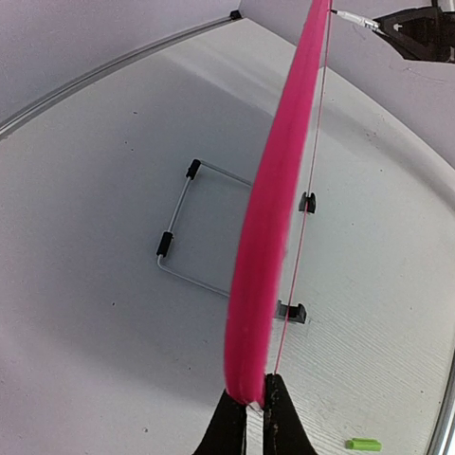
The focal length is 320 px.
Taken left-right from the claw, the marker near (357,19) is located ten centimetres right.
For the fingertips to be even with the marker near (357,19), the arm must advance twenty-eight centimetres.
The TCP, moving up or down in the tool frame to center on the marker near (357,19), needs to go sixteen centimetres up.
